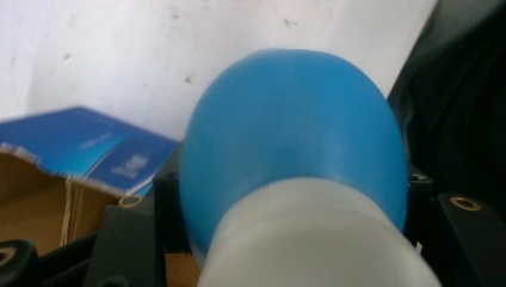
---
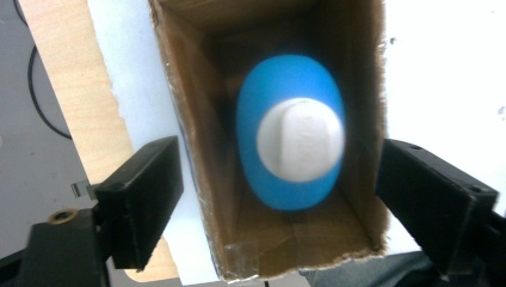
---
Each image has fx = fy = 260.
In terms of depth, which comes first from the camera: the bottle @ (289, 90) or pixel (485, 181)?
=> the bottle @ (289, 90)
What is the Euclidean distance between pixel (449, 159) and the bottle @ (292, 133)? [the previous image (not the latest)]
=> about 438mm
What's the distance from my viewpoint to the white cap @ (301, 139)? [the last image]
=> about 100mm
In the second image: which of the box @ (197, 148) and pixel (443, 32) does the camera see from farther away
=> pixel (443, 32)
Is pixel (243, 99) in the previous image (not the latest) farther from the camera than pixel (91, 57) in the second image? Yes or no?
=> no
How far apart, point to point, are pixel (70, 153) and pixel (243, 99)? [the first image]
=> about 222mm
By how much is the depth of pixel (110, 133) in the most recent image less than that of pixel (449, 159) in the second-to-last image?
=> 87mm
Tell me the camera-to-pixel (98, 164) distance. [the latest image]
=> about 327mm
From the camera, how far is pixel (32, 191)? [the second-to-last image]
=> about 306mm
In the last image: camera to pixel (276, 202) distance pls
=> about 136mm
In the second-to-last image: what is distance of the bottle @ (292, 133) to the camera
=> about 77mm
